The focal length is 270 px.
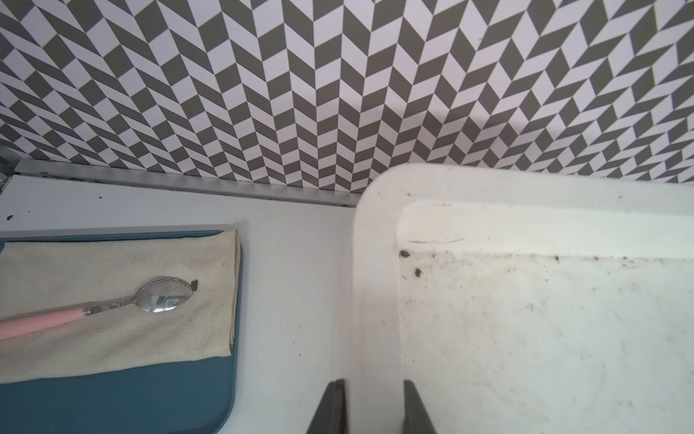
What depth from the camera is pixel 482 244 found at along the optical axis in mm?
126

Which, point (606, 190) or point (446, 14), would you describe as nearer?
point (606, 190)

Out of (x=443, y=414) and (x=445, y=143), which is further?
(x=445, y=143)

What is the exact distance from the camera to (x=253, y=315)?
13.23 inches

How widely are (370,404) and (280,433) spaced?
0.28 metres

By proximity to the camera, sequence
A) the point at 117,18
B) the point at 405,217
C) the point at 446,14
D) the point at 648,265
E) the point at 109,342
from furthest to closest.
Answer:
the point at 109,342 > the point at 117,18 > the point at 446,14 > the point at 648,265 > the point at 405,217

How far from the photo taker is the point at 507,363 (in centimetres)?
11.4

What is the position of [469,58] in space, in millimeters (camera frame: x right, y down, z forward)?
(125, -149, 272)

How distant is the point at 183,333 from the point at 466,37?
0.41m

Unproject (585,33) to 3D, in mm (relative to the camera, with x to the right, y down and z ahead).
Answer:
(221, -159, 246)

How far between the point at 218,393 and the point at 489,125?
0.44m

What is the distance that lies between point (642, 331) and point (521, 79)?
10.01 inches

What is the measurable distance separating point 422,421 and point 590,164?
0.48m

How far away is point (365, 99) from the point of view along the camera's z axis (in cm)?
31.7

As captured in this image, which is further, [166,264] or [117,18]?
[166,264]

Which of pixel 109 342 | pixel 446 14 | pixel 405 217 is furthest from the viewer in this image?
pixel 109 342

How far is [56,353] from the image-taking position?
11.33 inches

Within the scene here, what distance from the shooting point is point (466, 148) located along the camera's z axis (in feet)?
1.22

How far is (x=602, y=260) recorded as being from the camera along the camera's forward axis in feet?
0.45

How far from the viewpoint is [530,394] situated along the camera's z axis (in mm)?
109

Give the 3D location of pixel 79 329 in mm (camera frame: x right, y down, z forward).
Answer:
(-293, 116, 302)

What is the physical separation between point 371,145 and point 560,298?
28.9 centimetres

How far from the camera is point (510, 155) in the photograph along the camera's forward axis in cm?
37.7
